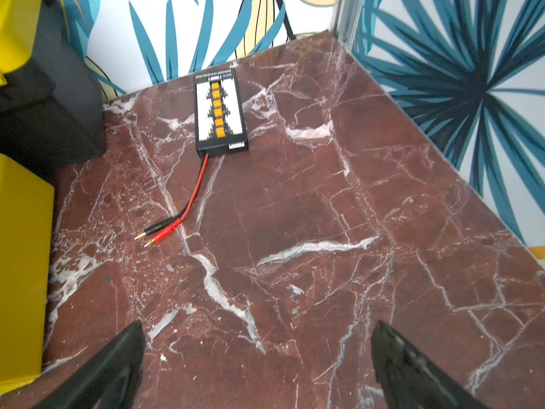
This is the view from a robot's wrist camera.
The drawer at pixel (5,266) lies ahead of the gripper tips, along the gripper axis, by 0.096 metres.
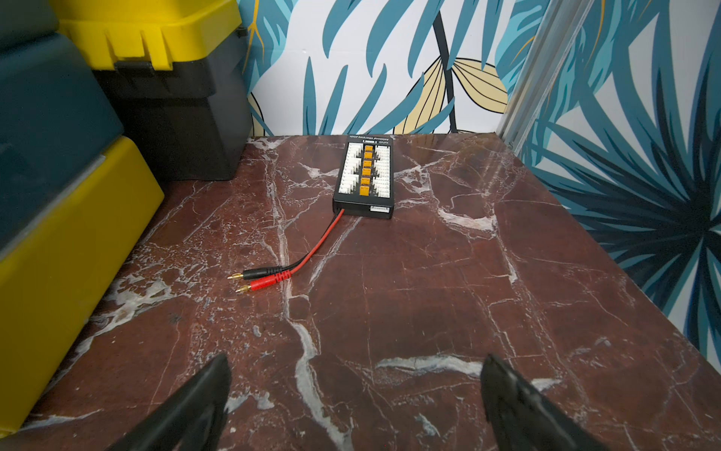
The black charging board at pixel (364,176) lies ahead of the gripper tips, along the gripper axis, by 0.233 metres.
